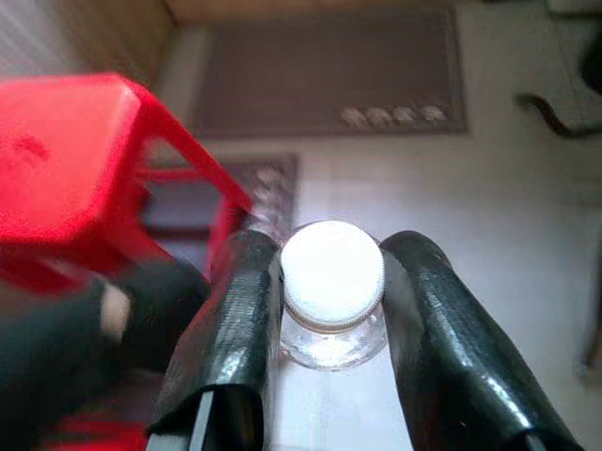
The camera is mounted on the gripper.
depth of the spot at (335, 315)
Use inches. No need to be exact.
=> 3 inches, roughly.
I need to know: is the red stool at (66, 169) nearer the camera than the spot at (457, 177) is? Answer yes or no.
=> yes
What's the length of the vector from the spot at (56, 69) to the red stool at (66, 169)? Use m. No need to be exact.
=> 0.52 meters
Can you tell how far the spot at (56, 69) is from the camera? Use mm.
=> About 867 millimeters.
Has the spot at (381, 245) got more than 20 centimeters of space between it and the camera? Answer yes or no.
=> no
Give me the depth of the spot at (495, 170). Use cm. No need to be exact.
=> Roughly 88 centimeters.
